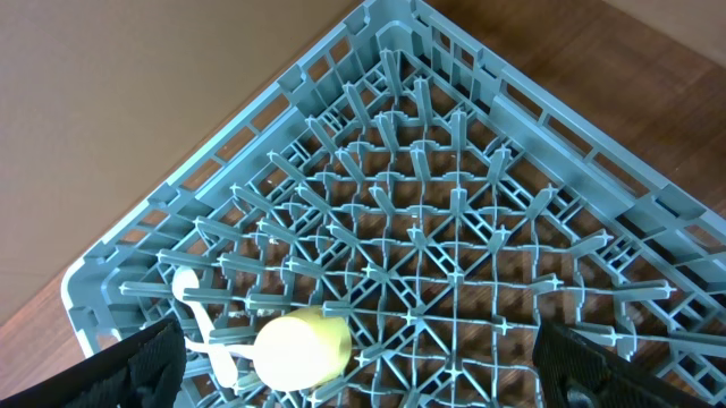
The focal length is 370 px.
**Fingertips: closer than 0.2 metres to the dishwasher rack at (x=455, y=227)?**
Nope

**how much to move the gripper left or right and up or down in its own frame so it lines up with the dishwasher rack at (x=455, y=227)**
Right: 0.097 metres, then down: 0.109 metres

